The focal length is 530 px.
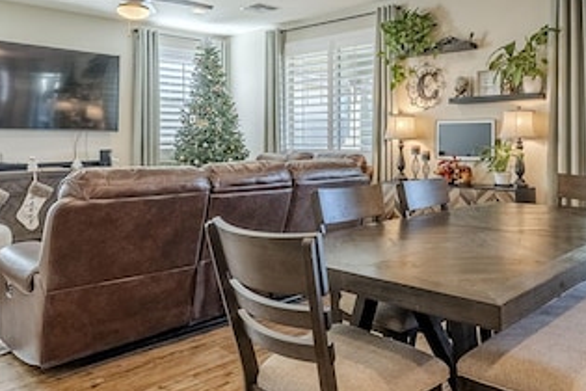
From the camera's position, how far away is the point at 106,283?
2.94 meters

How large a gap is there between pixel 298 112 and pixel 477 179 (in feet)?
9.37

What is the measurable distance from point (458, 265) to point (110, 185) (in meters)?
1.82

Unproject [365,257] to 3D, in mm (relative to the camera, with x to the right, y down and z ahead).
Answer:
(255, 204, 1821)

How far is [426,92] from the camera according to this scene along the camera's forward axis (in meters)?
5.42

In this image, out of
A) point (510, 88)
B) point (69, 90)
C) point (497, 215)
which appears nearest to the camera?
point (497, 215)

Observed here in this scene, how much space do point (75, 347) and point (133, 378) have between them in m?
0.34

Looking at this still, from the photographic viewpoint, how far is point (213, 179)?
3150mm

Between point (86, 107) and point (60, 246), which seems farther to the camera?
point (86, 107)

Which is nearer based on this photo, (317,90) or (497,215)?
(497,215)

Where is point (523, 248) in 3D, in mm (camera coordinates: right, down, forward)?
(839, 189, 1868)

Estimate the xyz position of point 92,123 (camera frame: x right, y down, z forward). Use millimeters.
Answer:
(-2472, -937, 6984)

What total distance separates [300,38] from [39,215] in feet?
12.0

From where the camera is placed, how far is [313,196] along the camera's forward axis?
2.35 metres

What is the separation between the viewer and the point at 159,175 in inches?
116

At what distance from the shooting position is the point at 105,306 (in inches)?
117

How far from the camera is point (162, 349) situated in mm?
3226

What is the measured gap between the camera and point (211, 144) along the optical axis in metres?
7.07

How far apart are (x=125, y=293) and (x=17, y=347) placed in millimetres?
635

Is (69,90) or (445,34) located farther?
(69,90)

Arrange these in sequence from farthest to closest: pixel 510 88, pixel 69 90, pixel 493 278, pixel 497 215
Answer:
pixel 69 90
pixel 510 88
pixel 497 215
pixel 493 278

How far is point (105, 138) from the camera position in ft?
23.5

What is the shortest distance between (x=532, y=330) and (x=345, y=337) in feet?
2.12
